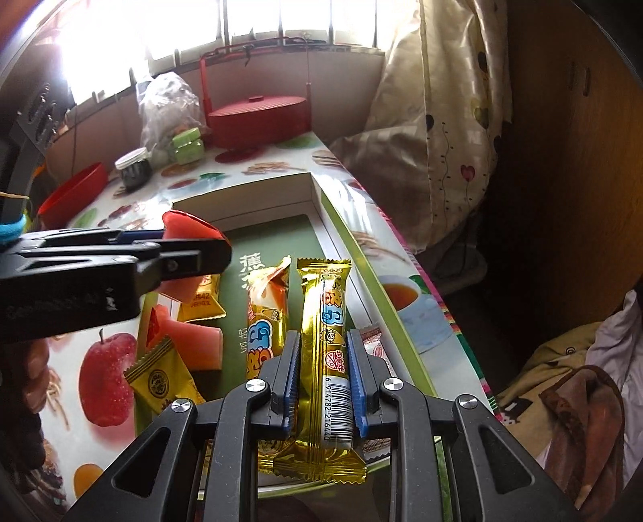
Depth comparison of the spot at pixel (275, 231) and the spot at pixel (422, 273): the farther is the spot at pixel (275, 231).
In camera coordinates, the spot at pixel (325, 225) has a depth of 0.22 metres.
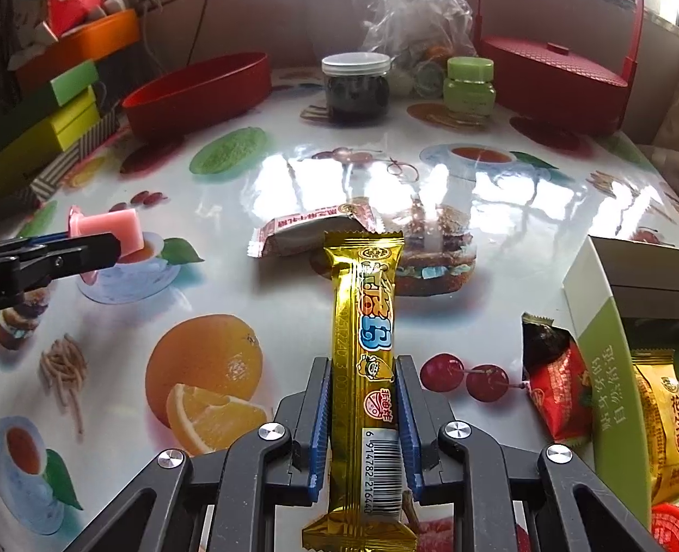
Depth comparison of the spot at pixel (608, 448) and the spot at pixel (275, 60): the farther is the spot at pixel (275, 60).
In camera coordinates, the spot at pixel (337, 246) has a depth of 0.14 metres.
